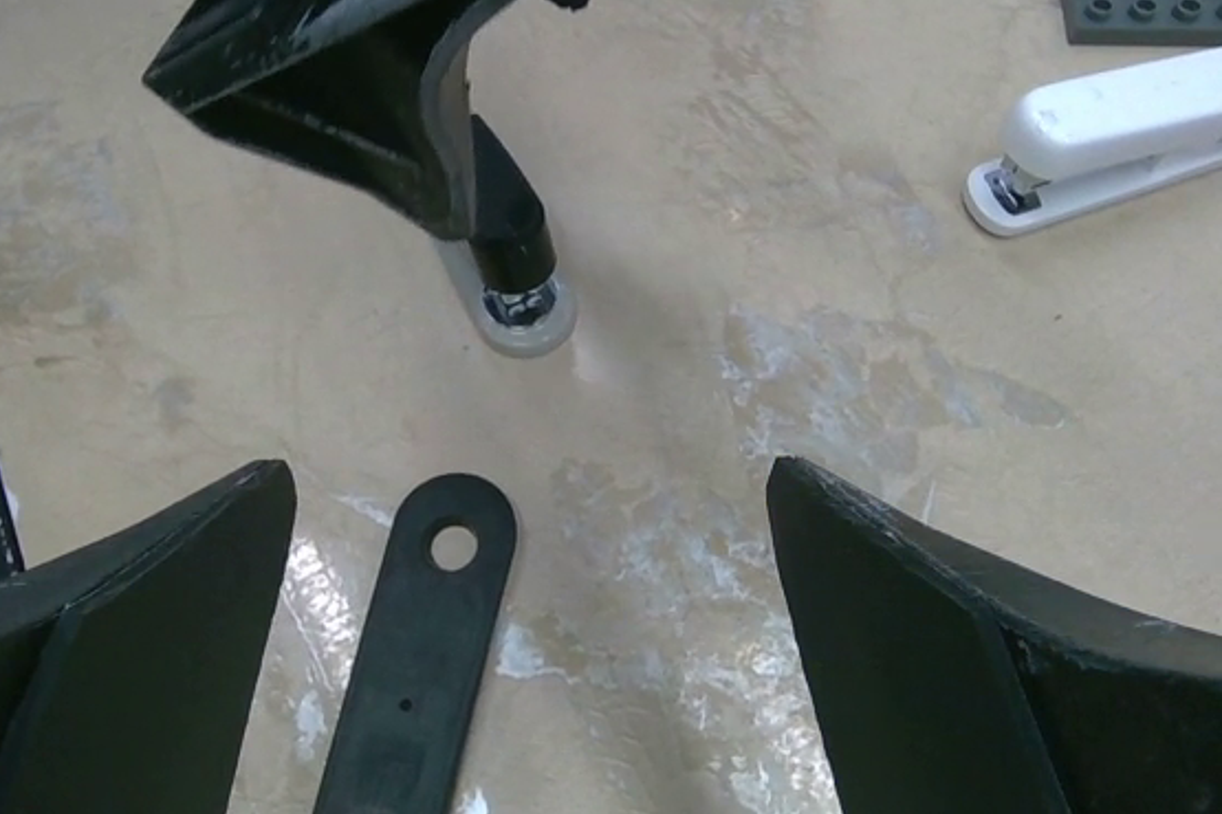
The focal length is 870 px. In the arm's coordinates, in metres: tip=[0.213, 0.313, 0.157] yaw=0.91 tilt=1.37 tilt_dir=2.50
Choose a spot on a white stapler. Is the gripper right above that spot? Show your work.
White stapler: pixel (1093, 141)
Where the gripper would land: (585, 640)
Error right in the picture ≈ 0.168 m
Error up in the picture ≈ 0.139 m
Picture right, in the arm's axes = (cos(yaw), sin(yaw)) = (cos(0.91), sin(0.91)) = (0.614, 0.790)
Picture up, in the arm's axes = (-sin(yaw), cos(yaw)) = (-0.790, 0.614)
Move = error right · picture right + error up · picture up = 0.168 · (0.614, 0.790) + 0.139 · (-0.790, 0.614) = (-0.007, 0.218) m
Target = tip + move = (0.213, 0.313) + (-0.007, 0.218) = (0.206, 0.531) m
Distance to move = √((-0.007)² + 0.218²) = 0.218 m
Lined up (within 0.02 m)? 0.218 ≥ 0.02, so no
